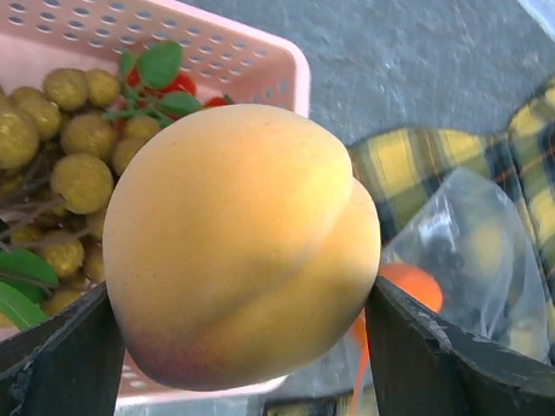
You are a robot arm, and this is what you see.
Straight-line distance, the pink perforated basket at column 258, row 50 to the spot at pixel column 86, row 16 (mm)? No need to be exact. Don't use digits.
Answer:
ninety-nine millimetres
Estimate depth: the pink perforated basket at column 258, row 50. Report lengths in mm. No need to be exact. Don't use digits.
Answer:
two hundred eighty-eight millimetres
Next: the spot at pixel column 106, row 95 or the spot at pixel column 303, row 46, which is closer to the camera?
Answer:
the spot at pixel column 106, row 95
